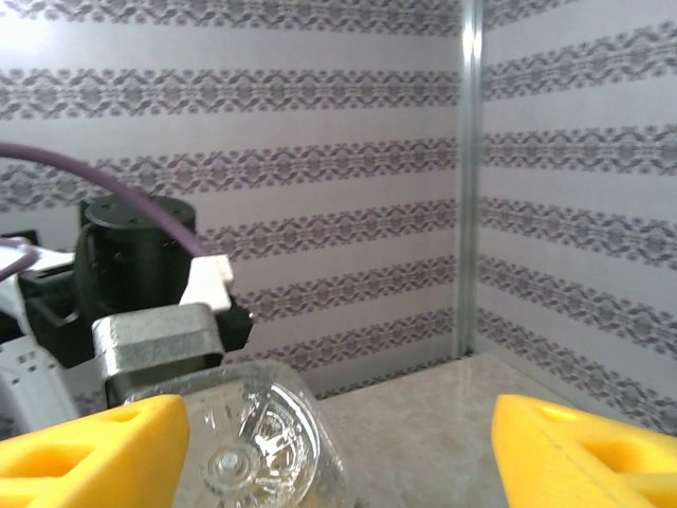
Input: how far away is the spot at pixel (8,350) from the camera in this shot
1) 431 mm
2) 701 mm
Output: 1
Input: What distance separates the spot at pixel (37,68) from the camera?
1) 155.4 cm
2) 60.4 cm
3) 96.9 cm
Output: 2
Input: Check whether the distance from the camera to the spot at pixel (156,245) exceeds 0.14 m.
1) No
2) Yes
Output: 2
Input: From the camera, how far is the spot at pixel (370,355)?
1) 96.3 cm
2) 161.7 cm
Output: 1
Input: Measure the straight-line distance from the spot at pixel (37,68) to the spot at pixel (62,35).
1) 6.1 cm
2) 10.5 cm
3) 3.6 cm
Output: 1
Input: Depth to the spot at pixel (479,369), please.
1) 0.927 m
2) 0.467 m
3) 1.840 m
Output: 1
